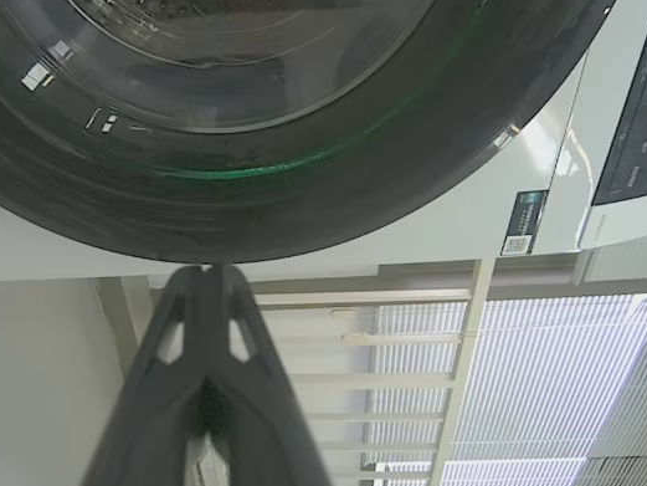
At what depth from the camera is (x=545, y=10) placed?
0.35 m

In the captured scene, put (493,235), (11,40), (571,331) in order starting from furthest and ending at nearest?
(571,331), (493,235), (11,40)

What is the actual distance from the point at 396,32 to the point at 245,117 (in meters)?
0.11

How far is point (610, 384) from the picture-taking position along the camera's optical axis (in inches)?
72.26

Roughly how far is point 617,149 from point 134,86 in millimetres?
347

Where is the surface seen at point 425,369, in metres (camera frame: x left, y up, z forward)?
(-0.269, -0.342, 1.781)

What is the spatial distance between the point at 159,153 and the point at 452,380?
5.058 feet

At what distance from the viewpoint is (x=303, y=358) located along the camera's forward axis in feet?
5.78

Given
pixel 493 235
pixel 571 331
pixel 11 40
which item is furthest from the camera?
pixel 571 331

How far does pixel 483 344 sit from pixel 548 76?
1.42 meters

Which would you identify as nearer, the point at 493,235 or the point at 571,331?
the point at 493,235

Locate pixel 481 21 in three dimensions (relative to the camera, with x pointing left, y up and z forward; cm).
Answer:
(-9.0, 12.7, 35.7)

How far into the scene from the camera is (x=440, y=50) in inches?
14.49

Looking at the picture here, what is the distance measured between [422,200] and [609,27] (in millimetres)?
155

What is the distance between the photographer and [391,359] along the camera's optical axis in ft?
5.78

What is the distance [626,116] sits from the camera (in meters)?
0.45

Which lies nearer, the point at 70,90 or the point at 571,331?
the point at 70,90

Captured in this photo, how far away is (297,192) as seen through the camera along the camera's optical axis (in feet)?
1.34

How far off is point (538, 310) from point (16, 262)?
1.40 meters

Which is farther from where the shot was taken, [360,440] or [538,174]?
[360,440]

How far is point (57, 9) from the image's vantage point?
1.220 feet

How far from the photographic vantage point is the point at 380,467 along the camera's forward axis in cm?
199.5

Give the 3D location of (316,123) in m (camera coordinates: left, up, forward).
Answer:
(0.004, 0.077, 0.393)
